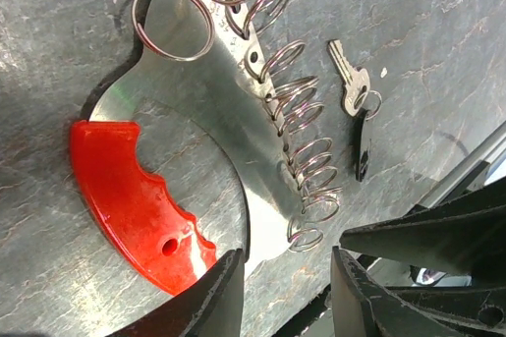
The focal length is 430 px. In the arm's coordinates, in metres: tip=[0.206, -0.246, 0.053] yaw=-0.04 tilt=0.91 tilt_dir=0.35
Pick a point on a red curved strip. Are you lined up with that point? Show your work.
Red curved strip: pixel (148, 226)
Where the gripper would land if it went straight down: (199, 211)
Gap right in the image ≈ -0.025 m
Gap up in the image ≈ 0.008 m, after correcting for the viewing angle (in raw pixels, the point is below the landing spot)
Image right, in the arm's axes = (cos(yaw), sin(yaw)) = (cos(-0.04), sin(-0.04)) = (0.999, -0.040)
Image up, in the arm's axes = (-sin(yaw), cos(yaw)) = (0.040, 0.999)
Move = gap right * image right + gap up * image up = -0.025 * (0.999, -0.040) + 0.008 * (0.040, 0.999) = (-0.025, 0.009) m
Target = tip + move = (0.206, -0.246) + (-0.025, 0.009) = (0.181, -0.237) m
Length of the move = sqrt((-0.025)^2 + 0.009^2) = 0.027 m
Lined up (within 0.02 m)? 0.027 >= 0.02, so no
